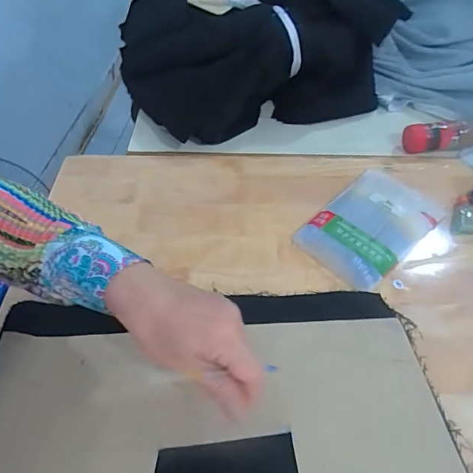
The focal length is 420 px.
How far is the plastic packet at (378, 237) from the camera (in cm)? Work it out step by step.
Endpoints: (328, 269), (410, 187)
Real size ~ 14.4 cm
Size in pixels = sqrt((410 - 328)**2 + (269 - 187)**2) = 116 px
Distance from the camera = focal length * real size / size in pixels = 420 * 14.4 / 116 = 52.1 cm
